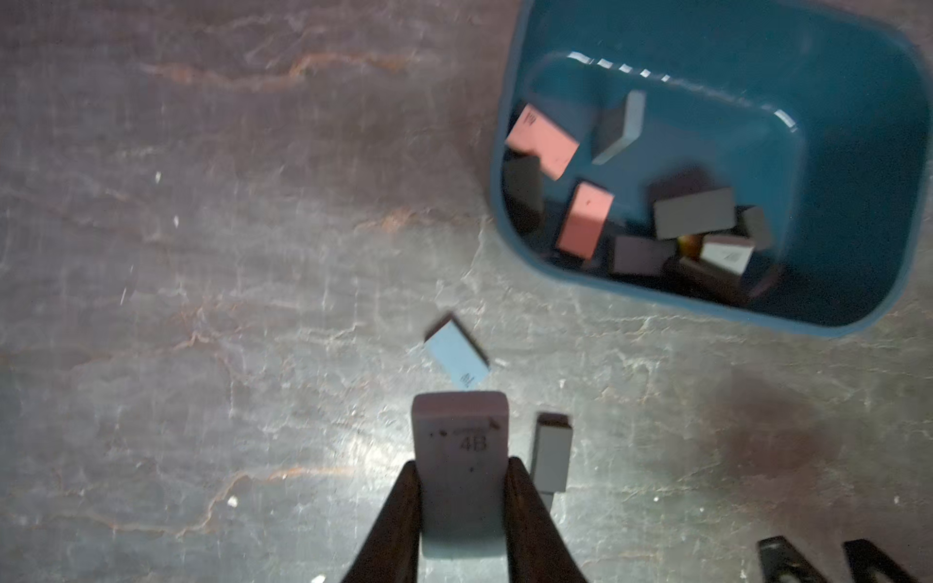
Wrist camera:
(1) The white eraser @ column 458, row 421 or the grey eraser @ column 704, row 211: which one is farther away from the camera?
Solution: the grey eraser
